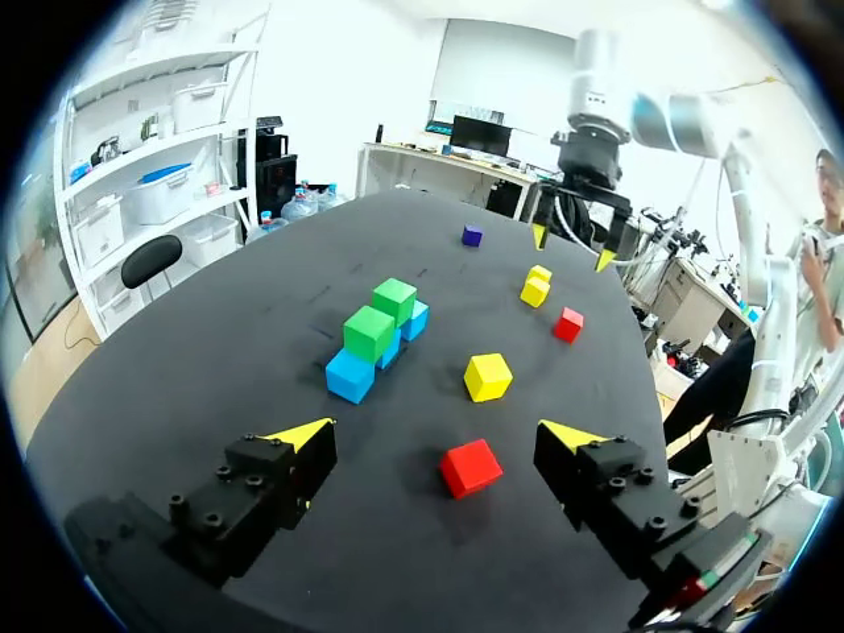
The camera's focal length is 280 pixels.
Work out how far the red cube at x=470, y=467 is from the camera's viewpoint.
16.6 cm
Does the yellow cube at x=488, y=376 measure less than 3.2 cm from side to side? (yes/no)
no
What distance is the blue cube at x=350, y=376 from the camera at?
20.5 cm
